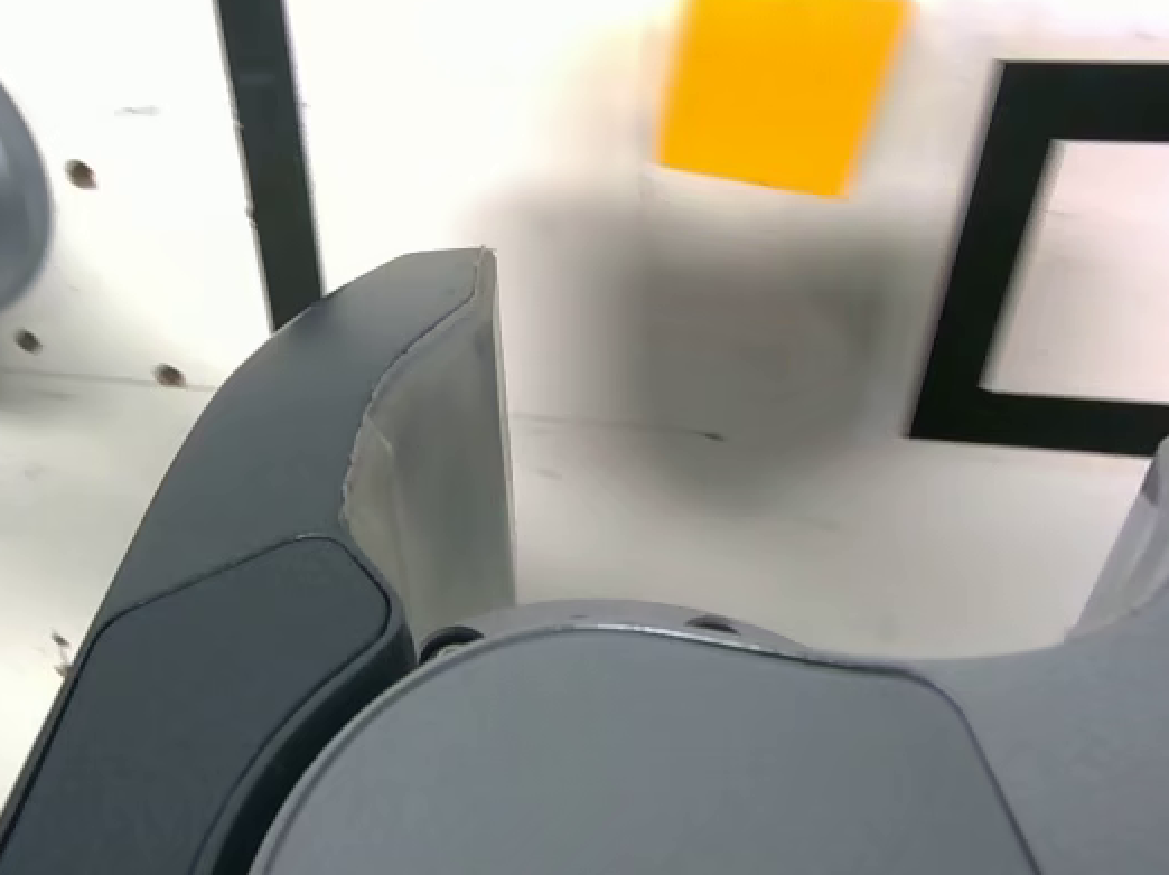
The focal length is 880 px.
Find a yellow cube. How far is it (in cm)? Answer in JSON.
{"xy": [780, 70], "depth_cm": 17.1}
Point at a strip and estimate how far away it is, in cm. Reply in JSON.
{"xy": [263, 115], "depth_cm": 23.9}
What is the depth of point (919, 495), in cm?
26.0
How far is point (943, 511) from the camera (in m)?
0.26
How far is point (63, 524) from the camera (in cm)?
33.7
